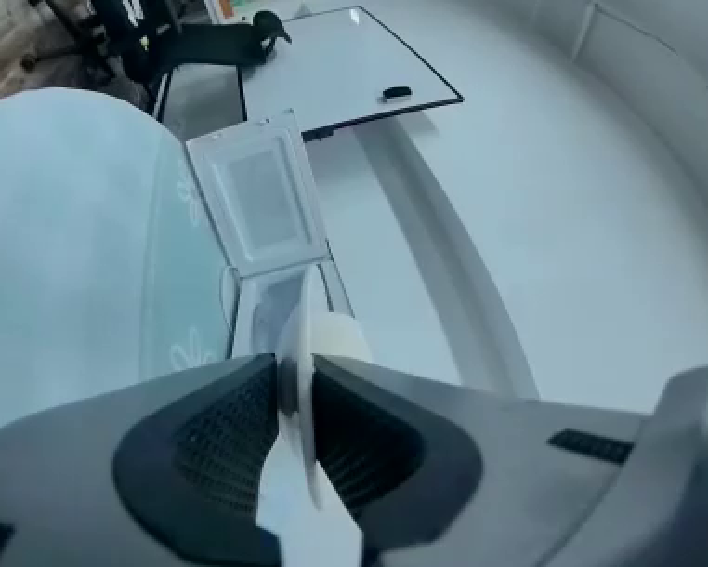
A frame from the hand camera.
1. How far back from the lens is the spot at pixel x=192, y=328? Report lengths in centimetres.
40.8
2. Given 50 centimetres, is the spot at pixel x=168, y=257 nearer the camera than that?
Yes
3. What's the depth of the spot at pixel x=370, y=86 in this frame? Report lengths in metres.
1.022
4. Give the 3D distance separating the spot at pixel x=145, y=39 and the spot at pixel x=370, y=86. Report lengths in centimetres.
110.7
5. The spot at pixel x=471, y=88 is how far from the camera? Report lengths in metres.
1.261
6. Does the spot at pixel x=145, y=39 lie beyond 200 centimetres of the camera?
No
